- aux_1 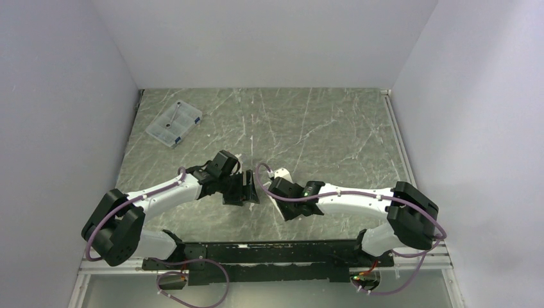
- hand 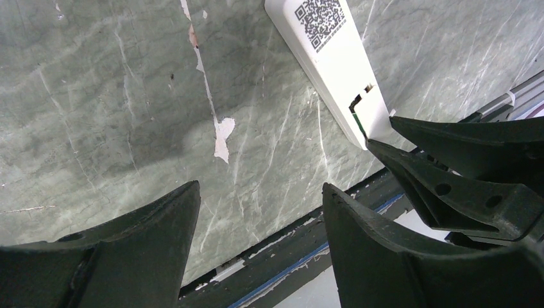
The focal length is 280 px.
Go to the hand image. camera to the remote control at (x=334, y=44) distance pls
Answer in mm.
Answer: 160 mm
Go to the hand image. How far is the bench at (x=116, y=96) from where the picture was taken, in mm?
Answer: 131 mm
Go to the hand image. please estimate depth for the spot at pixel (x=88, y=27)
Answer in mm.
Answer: 113 mm
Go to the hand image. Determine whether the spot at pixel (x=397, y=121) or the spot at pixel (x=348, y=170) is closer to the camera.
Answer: the spot at pixel (x=397, y=121)
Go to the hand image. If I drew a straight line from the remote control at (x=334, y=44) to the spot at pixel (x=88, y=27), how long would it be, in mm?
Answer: 122 mm
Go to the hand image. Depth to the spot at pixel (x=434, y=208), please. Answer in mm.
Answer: 187 mm
